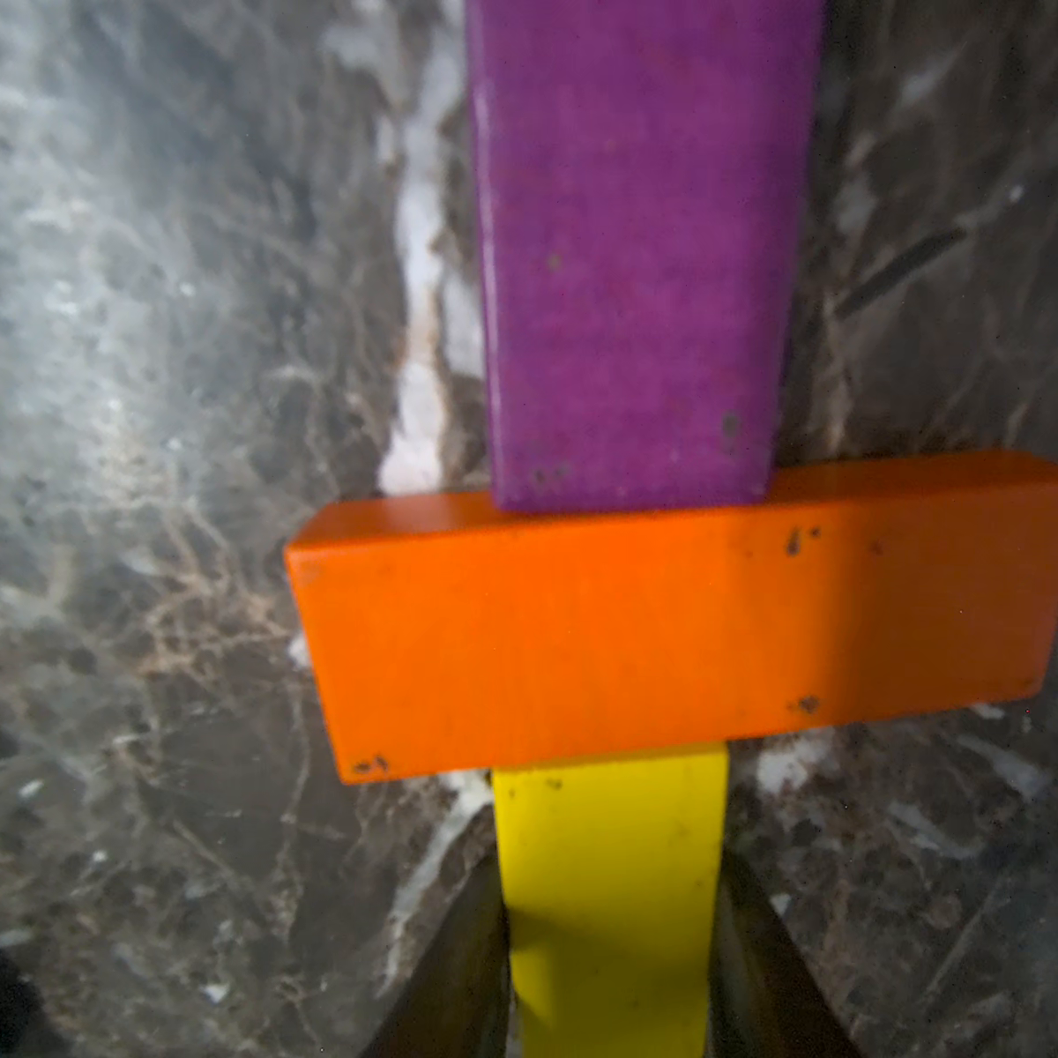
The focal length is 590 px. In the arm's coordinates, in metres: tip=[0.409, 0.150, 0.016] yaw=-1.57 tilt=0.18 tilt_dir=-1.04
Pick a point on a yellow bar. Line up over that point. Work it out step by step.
Yellow bar: pixel (610, 897)
Going straight down, the gripper lands at: (604, 882)
Offset right in the image ≈ -0.001 m
Offset up in the image ≈ 0.010 m, ignoring height (the point only appears below the landing spot because of the viewpoint)
Image right, in the arm's axes = (cos(yaw), sin(yaw)) = (cos(-1.57), sin(-1.57)) = (0.001, -1.000)
Image up, in the arm's axes = (-sin(yaw), cos(yaw)) = (1.000, 0.001)
Move = offset right × image right + offset up × image up = -0.001 × (0.001, -1.000) + 0.010 × (1.000, 0.001) = (0.010, 0.001) m
Target = tip + move = (0.409, 0.150) + (0.010, 0.001) = (0.419, 0.151) m
Length of the move = √(0.010² + 0.001²) = 0.010 m
Lined up to begin with (within 0.02 m)? 0.010 < 0.02, so yes
